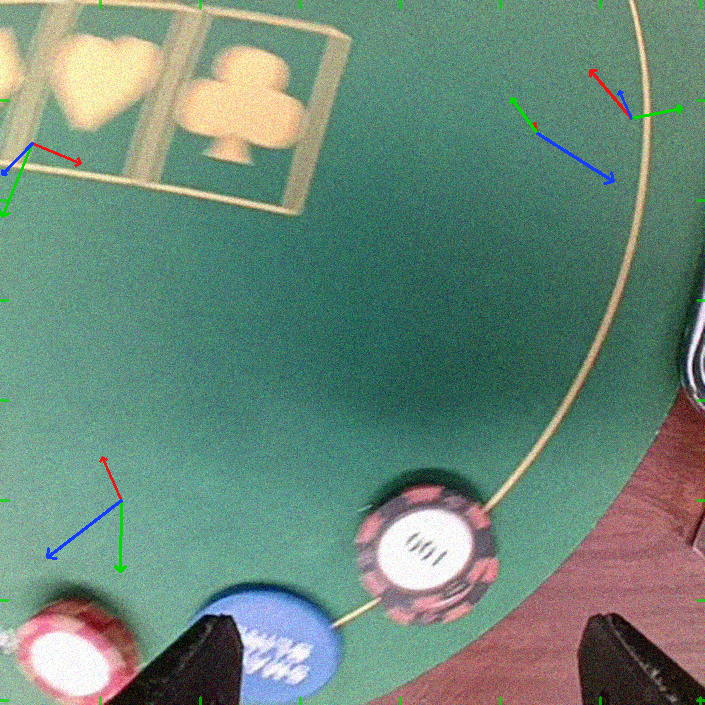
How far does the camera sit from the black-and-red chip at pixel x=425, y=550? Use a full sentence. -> In this image, the depth of the black-and-red chip at pixel x=425, y=550 is roughly 5.9 in.
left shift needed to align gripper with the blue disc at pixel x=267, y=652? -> yes
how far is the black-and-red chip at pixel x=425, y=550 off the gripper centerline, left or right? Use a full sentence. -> Laterally, the black-and-red chip at pixel x=425, y=550 lies away from the gripper tips by 0.2 in to the right.
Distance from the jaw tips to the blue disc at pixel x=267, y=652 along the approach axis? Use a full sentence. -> The forward offset of the blue disc at pixel x=267, y=652 from the gripper's fingertips along the approach axis is 1.5 in.
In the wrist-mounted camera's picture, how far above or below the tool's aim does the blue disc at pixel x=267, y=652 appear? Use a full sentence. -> From the hand camera's perspective, the blue disc at pixel x=267, y=652 is offset from the gripper centerline by 2.2 in down.
